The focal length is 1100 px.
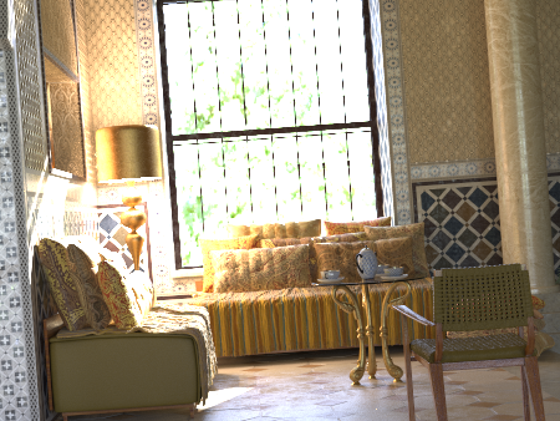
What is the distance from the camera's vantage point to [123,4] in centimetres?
1367

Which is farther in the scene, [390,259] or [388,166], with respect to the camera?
[388,166]

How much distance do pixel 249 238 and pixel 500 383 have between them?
13.9ft

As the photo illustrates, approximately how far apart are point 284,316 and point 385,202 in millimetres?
2820

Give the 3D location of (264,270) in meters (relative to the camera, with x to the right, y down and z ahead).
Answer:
(-0.19, 0.71, 12.91)

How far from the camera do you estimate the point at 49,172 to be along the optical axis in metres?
10.1

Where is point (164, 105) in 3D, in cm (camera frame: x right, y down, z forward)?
(-154, -140, 1463)

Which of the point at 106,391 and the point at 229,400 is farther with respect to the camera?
the point at 229,400

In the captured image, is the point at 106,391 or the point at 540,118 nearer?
the point at 106,391

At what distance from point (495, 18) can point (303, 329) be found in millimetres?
4275

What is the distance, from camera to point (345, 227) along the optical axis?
1358 centimetres

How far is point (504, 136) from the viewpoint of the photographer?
13018 millimetres

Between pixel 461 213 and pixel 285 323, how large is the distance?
290cm

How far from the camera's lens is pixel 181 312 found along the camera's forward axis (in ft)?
35.9

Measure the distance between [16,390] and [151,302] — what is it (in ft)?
8.00

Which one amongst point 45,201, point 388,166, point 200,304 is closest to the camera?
point 45,201

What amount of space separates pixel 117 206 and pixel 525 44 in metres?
5.25

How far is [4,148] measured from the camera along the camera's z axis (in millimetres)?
8629

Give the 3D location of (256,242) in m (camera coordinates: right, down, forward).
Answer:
(-0.28, 0.38, 13.31)

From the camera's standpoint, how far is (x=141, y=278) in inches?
427

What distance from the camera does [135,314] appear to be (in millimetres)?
9253

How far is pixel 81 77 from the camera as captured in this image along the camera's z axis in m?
12.9

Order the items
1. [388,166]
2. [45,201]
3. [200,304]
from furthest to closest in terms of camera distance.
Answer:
[388,166] → [200,304] → [45,201]
